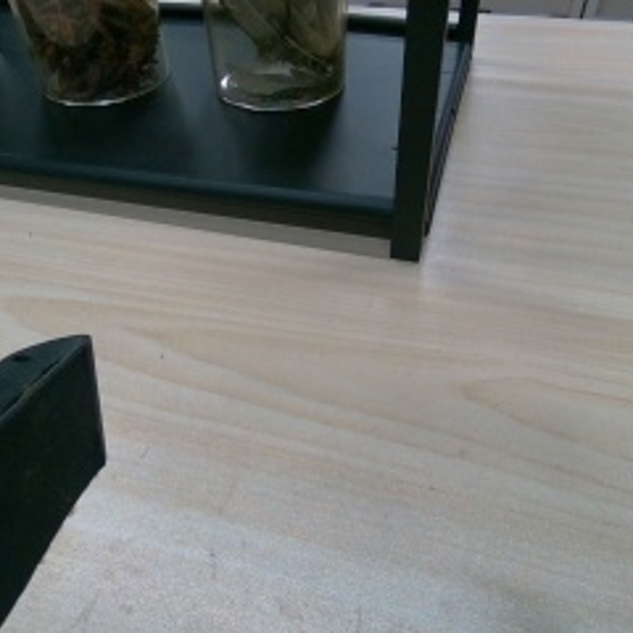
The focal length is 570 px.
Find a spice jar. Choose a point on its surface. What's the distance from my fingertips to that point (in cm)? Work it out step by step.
Where the fingertips would meet: pixel (360, 361), depth ≈ 11.2 cm
Spice jar: pixel (96, 48), depth ≈ 25.8 cm
Ahead = object depth - fingertip depth = 25.8 - 11.2 = 14.6 cm
Right of the fingertips ≈ -10.8 cm
Down from the fingertips ≈ -13.1 cm
Straight-line distance = √(ahead² + right² + down²) = √(14.6² + (-10.8)² + (-13.1)²) = 22.4 cm
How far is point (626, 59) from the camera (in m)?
0.33
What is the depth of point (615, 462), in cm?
14.1
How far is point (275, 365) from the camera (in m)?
0.17
